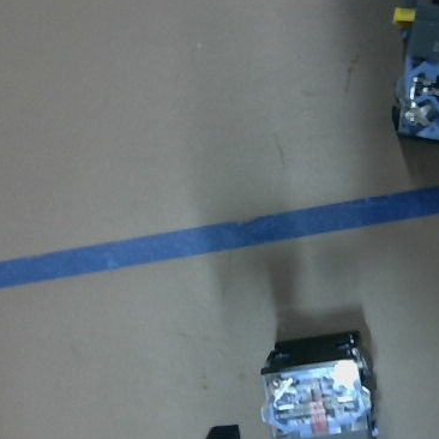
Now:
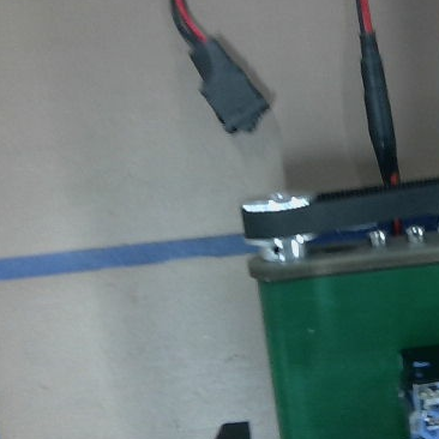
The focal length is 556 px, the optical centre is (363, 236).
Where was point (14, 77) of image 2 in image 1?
out of view
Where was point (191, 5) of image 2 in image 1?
out of view
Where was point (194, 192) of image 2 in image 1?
out of view
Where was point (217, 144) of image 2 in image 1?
out of view
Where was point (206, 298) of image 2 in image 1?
out of view
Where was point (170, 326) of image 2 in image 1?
out of view
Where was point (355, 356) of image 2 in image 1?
out of view
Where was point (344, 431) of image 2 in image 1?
out of view
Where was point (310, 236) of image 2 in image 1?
out of view
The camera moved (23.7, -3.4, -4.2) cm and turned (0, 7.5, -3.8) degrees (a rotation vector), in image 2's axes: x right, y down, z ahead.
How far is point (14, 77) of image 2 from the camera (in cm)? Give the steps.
Same point in image 1: out of view, so can't triangulate
Depth ≈ 23.4 cm
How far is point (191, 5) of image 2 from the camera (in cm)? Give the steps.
Same point in image 1: out of view, so can't triangulate
Depth ≈ 23.6 cm
